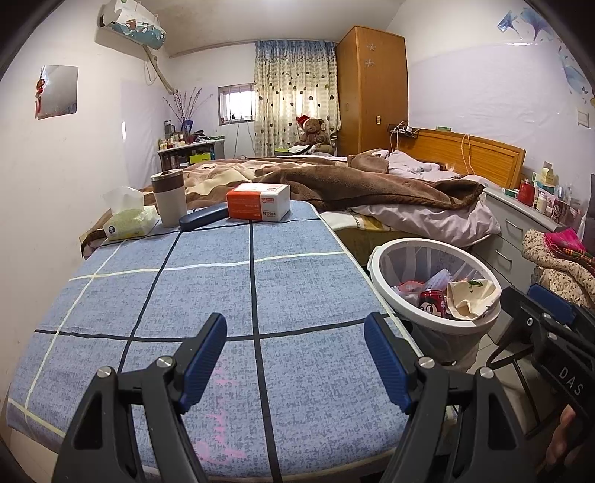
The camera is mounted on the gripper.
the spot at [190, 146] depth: 2171 mm
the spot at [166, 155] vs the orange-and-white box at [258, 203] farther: the spot at [166, 155]
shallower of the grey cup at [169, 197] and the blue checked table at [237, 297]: the blue checked table
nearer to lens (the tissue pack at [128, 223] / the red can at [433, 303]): the red can
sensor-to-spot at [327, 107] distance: 2345 mm
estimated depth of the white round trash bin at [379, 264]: 349 mm
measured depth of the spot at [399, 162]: 1487 mm
